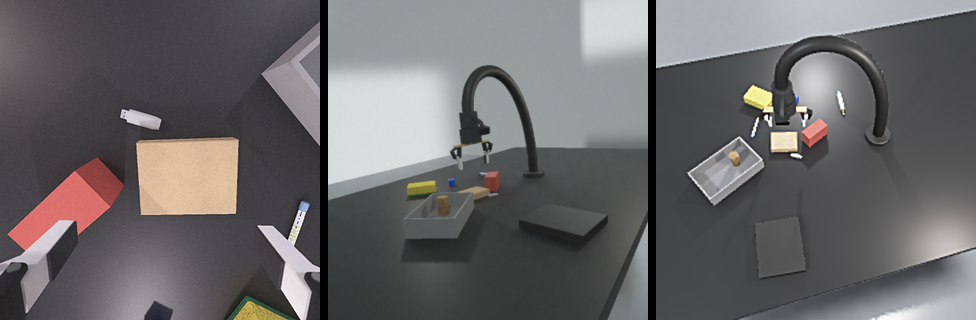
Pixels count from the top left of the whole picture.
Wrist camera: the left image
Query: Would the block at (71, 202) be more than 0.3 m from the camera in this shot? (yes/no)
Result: No.
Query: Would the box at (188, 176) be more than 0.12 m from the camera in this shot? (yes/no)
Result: Yes.
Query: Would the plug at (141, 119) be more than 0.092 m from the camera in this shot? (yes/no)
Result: Yes.
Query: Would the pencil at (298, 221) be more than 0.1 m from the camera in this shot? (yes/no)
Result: Yes.
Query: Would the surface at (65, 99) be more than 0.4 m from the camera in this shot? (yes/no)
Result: No.
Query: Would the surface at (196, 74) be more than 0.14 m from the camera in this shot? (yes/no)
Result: Yes.
